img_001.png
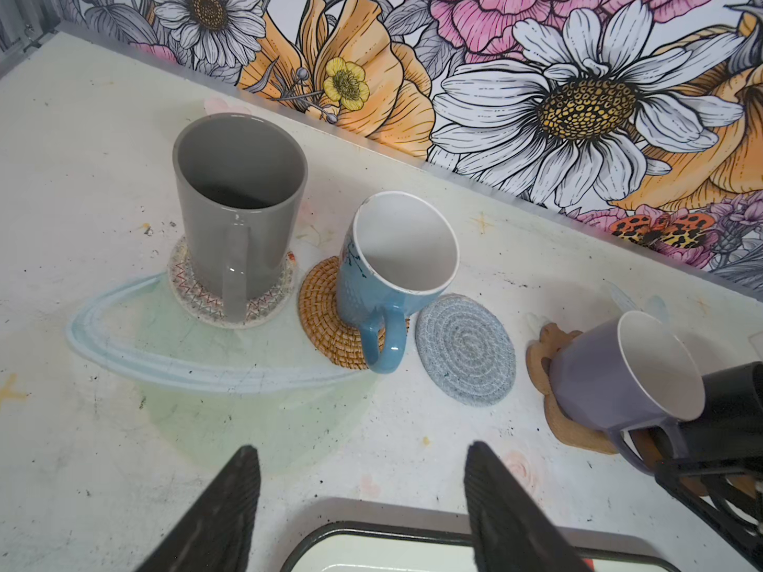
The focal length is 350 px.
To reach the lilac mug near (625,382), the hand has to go right.
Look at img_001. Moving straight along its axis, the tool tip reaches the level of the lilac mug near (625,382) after 154 mm.
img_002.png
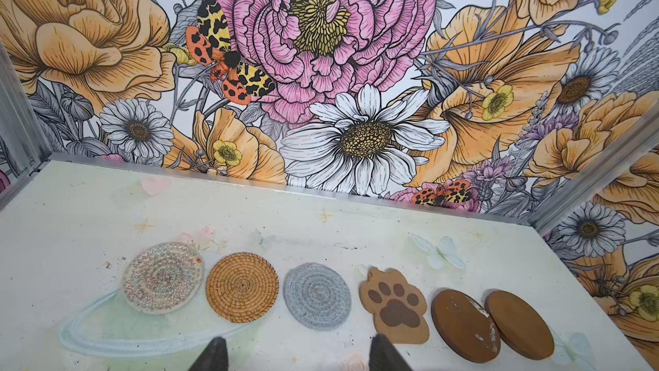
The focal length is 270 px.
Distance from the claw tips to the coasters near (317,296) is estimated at 334 mm.
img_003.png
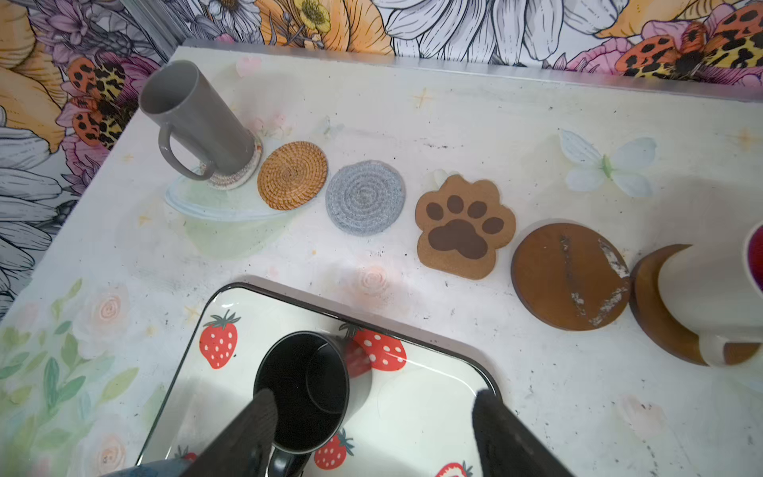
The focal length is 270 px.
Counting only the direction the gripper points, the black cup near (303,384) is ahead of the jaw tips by 136 mm.
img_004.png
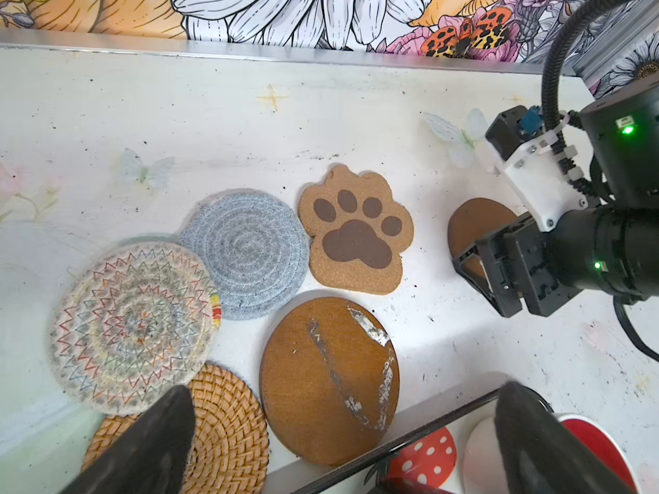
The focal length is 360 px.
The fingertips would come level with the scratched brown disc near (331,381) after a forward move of 125 mm.
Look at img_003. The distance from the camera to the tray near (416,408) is 276 mm.
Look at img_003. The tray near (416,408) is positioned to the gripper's right.
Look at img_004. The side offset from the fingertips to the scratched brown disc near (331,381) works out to 11 mm left.
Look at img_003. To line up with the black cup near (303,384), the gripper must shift left.
